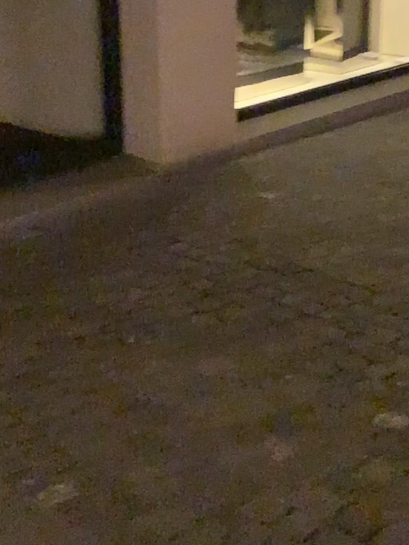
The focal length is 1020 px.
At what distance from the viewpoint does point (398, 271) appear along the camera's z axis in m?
3.75

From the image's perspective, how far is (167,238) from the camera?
4025mm

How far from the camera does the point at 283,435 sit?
2.74m

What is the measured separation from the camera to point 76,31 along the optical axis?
4.71 m

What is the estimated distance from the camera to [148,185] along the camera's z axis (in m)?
4.55

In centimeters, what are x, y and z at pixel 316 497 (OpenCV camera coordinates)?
(27, 53, 249)

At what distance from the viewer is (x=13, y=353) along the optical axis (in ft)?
10.4

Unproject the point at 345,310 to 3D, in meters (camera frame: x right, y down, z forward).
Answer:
(0.47, 0.13, 3.45)

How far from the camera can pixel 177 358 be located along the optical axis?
314 centimetres

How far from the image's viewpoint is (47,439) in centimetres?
271

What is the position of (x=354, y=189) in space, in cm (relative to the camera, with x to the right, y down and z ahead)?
(68, -37, 455)

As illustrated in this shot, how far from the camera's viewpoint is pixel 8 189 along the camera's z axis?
4.26m
